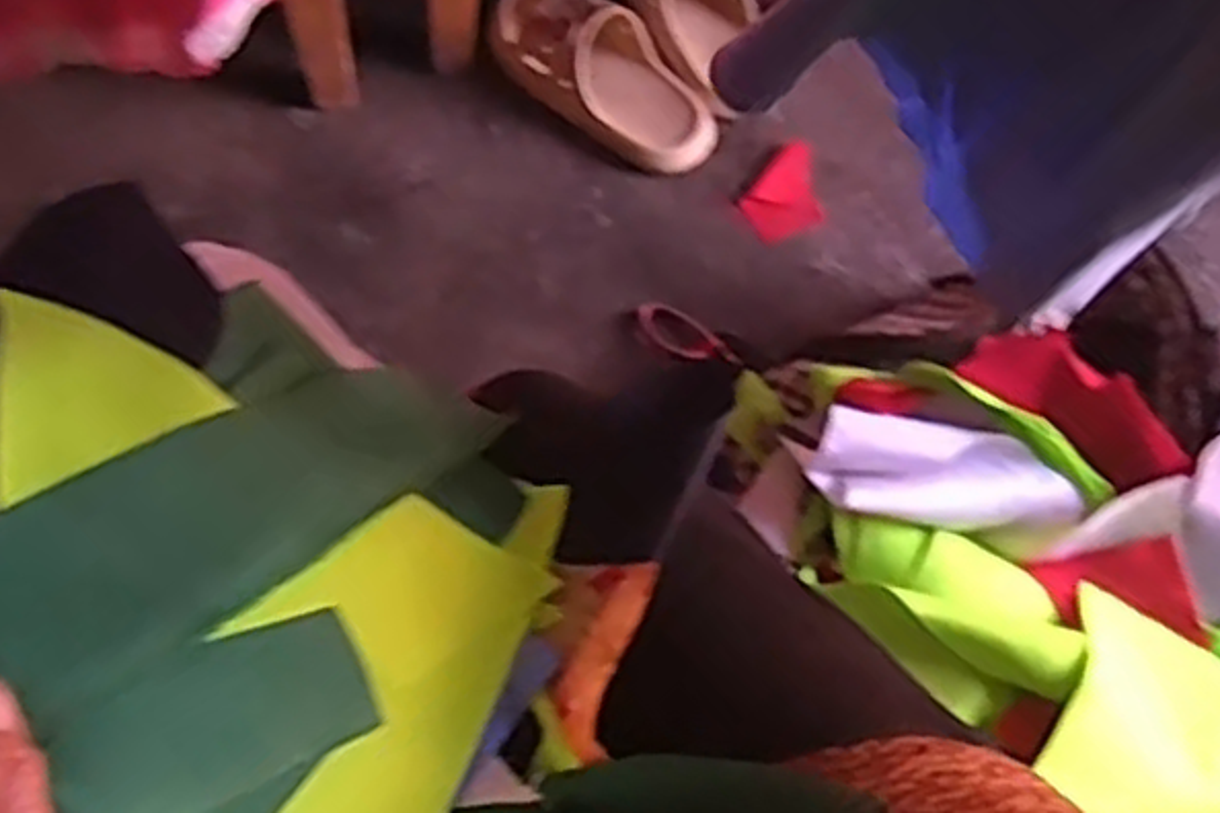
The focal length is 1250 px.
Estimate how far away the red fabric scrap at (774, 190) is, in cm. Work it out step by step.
Edge pixels: (783, 143), (783, 239)
True size ≈ 8.0 cm
Size in pixels = 239 - 143 = 96 px
Depth = focal length × true size / size in pixels = 1250 × 8.0 / 96 = 104.2 cm
